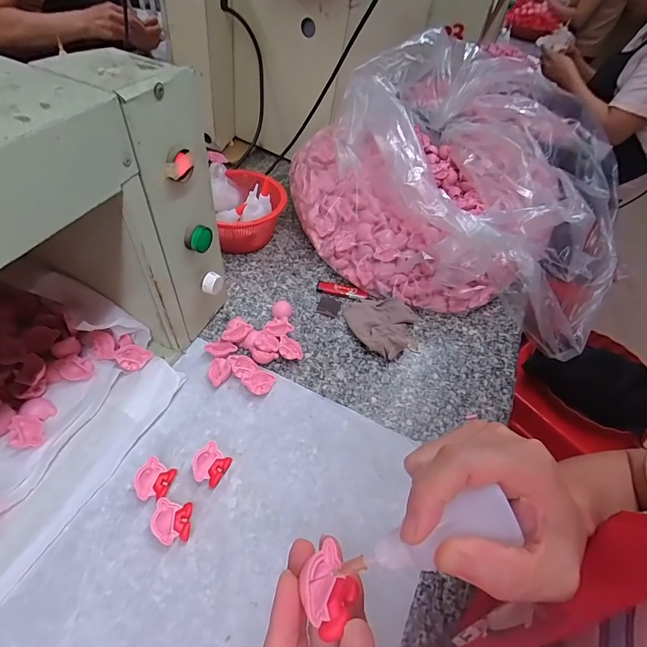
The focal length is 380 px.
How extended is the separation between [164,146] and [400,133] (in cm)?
32.2

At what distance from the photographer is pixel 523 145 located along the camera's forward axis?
66.7 cm

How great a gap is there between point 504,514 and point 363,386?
300mm

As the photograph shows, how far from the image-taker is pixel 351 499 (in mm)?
380

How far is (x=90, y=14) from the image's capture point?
35.61 inches

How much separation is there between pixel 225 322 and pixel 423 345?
0.269m

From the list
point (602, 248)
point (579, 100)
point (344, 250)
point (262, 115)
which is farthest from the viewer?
point (579, 100)

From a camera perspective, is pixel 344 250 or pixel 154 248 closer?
pixel 154 248

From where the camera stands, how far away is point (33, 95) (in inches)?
9.41

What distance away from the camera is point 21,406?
1.247ft

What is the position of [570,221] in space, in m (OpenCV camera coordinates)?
(0.357, -0.147, 0.552)

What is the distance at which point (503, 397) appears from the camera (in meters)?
0.476

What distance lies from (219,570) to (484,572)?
257 mm

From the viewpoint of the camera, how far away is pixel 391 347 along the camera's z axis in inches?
19.29

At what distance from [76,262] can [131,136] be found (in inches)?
7.79

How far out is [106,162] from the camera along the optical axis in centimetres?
27.0

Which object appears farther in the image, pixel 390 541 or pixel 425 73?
pixel 425 73

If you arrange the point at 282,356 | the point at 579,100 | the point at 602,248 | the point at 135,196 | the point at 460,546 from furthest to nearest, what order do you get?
the point at 579,100, the point at 602,248, the point at 282,356, the point at 135,196, the point at 460,546

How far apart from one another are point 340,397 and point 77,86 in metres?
0.365

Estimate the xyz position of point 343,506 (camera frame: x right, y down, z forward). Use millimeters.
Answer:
(20, 180, 374)

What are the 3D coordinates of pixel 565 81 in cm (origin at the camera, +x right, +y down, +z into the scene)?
(70.1, -70.1, 110.6)

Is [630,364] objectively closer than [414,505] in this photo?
No

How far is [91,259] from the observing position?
40.6cm
